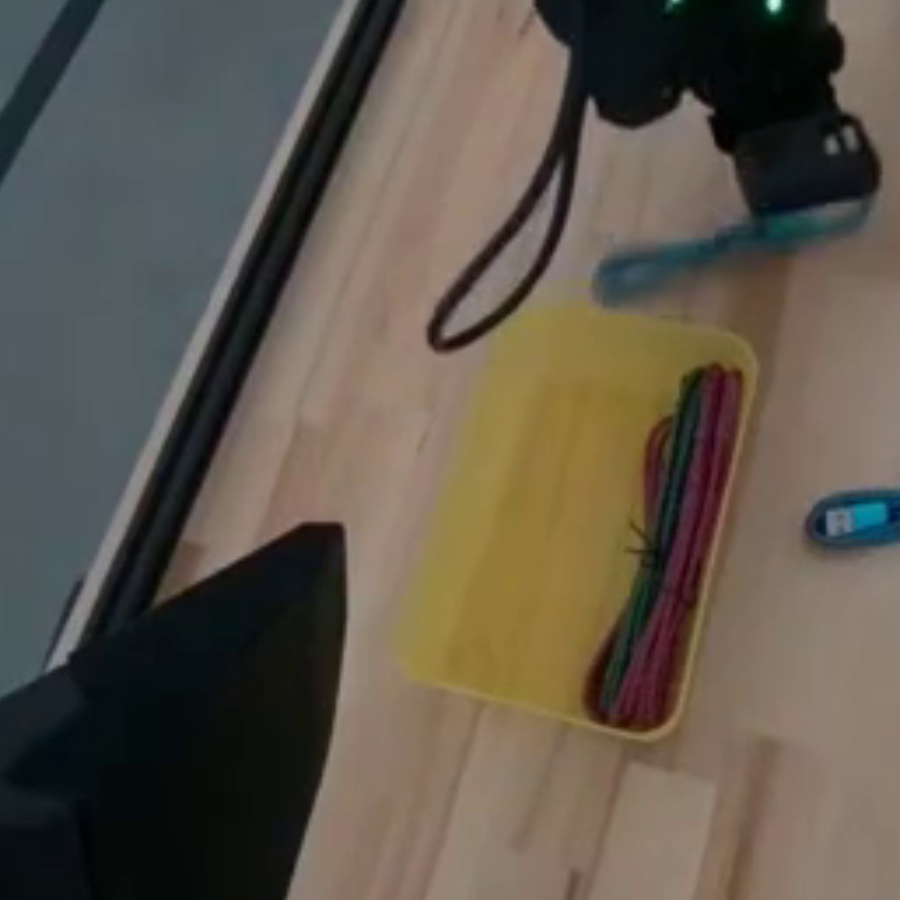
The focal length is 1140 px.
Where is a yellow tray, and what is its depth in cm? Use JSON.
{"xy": [520, 590], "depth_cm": 55.2}
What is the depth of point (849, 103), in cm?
64.6
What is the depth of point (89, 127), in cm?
188.2
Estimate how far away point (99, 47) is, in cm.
195.2
